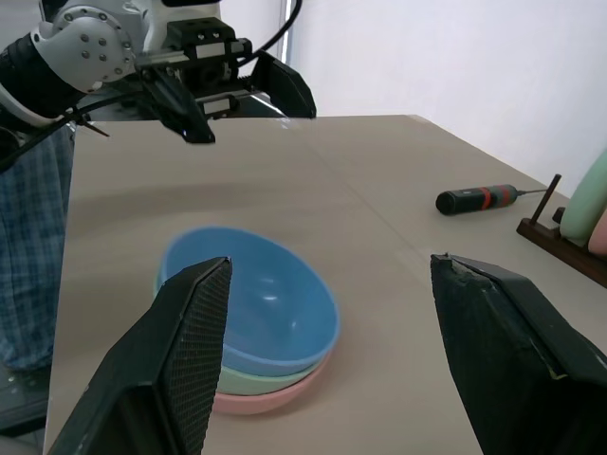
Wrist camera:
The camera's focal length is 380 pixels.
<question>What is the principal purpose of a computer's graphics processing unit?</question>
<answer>A graphics processing unit is designed principally to render images and perform many calculations in parallel.</answer>
<question>So how far away from us is the pink bowl at (248,403) in this picture (cm)?</question>
<answer>It's 24.8 centimeters away.</answer>
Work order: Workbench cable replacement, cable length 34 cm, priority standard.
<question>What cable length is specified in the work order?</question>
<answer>The specified cable length is 34 cm.</answer>
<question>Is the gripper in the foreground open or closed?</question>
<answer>The gripper in the foreground is open.</answer>
<question>Camera-to-surface at (316,179) range (cm)?</question>
<answer>Roughly 59.6 centimeters from the viewpoint.</answer>
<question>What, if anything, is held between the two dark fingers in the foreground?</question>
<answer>Nothing is held.</answer>
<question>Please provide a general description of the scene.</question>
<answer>The photograph shows a light brown tabletop with a stack of colourful bowls and a dark tool with red bands and a thin metal shaft. A second robotic arm extends over the table at the upper left, and rounded green and pink items stand in a dark rack at the right edge. Blue checked fabric is visible beside the table on the left.</answer>
